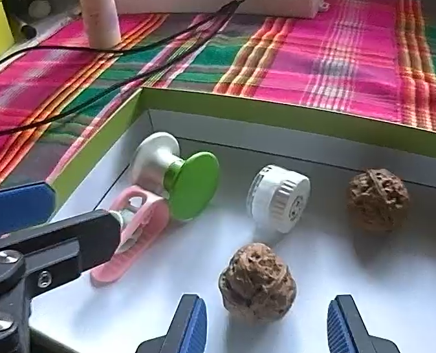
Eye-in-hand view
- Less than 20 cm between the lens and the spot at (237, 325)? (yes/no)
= yes
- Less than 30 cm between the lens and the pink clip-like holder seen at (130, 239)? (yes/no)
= yes
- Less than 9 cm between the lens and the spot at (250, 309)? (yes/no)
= no
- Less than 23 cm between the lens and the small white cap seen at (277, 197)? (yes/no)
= yes
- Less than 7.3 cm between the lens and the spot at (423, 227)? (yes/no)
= no
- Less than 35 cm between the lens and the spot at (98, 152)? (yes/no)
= yes
